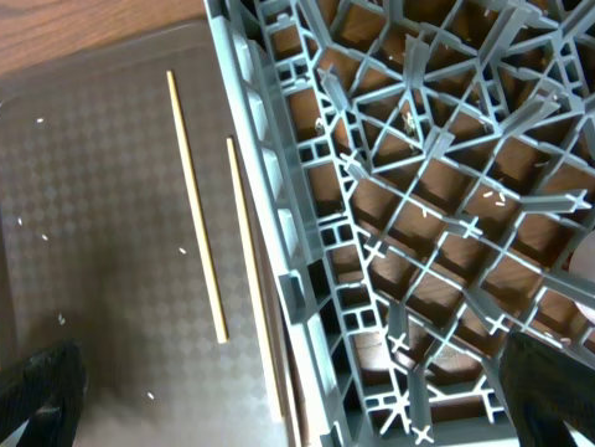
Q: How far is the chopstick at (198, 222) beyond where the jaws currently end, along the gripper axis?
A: 24.5 cm
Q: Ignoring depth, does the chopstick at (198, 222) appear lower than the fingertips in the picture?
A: no
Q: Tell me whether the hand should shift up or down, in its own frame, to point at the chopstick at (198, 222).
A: down
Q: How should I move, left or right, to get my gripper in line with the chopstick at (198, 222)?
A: left
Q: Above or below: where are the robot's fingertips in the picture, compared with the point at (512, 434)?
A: above
